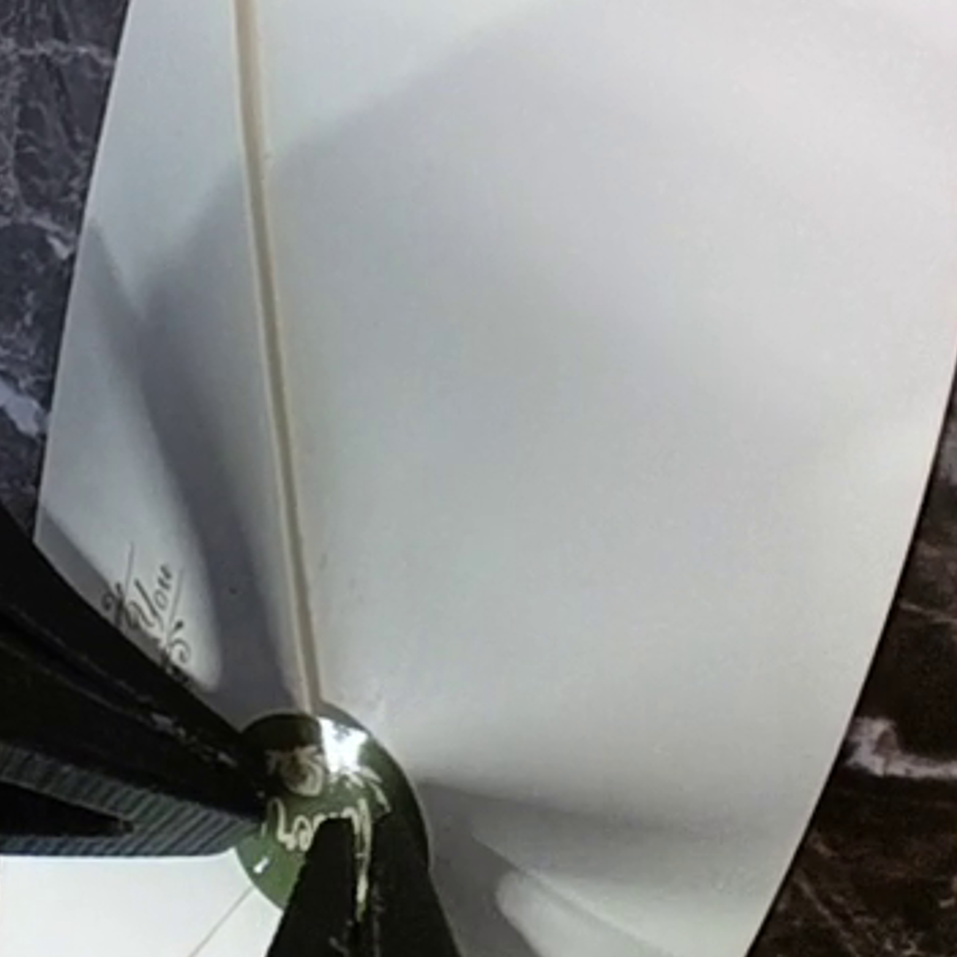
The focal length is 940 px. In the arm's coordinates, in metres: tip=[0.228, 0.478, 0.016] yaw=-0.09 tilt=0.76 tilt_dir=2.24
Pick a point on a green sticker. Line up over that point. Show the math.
Green sticker: pixel (333, 770)
Going straight down, the gripper lands at: (385, 838)
Gap right in the image: about -0.007 m
Gap up in the image: about 0.007 m
Image right, in the arm's axes = (cos(yaw), sin(yaw)) = (cos(-0.09), sin(-0.09)) = (0.996, -0.090)
Image up, in the arm's axes = (-sin(yaw), cos(yaw)) = (0.090, 0.996)
Move = gap right * image right + gap up * image up = -0.007 * (0.996, -0.090) + 0.007 * (0.090, 0.996) = (-0.006, 0.008) m
Goal = tip + move = (0.228, 0.478) + (-0.006, 0.008) = (0.222, 0.486) m
Distance to move = sqrt((-0.006)^2 + 0.008^2) = 0.010 m
Lined up to begin with (within 0.02 m)? 0.010 < 0.02, so yes
